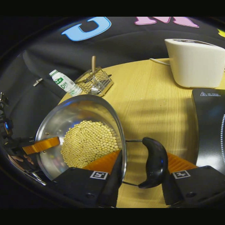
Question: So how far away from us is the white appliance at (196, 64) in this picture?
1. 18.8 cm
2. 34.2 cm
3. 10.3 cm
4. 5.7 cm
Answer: 3.

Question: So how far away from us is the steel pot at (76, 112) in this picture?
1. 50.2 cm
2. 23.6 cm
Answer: 2.

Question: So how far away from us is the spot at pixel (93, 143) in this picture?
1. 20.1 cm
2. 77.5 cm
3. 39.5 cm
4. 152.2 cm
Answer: 1.

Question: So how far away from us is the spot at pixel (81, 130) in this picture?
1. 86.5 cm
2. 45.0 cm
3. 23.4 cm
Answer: 3.

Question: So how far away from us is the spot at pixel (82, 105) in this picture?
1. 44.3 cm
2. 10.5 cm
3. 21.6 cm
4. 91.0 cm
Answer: 3.

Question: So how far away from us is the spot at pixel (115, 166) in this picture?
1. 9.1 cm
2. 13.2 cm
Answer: 1.

